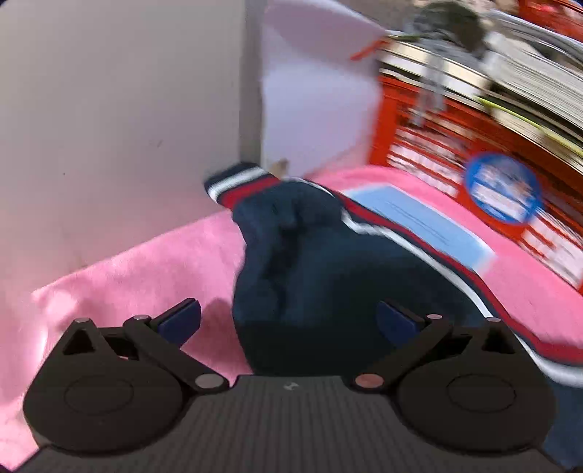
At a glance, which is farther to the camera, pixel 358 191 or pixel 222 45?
pixel 358 191

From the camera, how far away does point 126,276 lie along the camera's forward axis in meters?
0.17

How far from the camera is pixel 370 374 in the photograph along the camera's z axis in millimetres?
62

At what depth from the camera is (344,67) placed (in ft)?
0.82

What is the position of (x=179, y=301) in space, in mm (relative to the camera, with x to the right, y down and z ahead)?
(-70, 41, 158)

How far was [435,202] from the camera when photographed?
0.29m

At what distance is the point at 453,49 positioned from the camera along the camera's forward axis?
210mm

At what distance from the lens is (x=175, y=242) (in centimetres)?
20.1

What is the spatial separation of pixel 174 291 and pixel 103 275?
0.200 feet

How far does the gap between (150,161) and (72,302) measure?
0.378 feet

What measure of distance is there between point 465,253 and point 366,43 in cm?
25.4

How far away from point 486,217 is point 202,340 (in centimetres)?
31.9

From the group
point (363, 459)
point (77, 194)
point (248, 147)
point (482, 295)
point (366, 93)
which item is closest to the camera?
point (363, 459)

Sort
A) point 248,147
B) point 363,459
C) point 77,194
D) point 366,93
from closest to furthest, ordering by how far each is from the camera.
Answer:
point 363,459 → point 77,194 → point 248,147 → point 366,93

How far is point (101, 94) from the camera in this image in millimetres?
120

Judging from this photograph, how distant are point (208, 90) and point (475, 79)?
0.836 ft

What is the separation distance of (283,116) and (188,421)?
0.24m

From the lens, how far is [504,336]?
0.07 m

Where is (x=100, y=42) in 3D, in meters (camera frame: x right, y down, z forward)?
(-0.113, -0.115, 0.099)

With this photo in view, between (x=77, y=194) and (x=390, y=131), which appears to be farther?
(x=390, y=131)

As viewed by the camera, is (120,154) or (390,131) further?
(390,131)

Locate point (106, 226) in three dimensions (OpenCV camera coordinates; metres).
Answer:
(-0.134, -0.007, 0.166)

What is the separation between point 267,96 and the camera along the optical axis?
8.31 inches
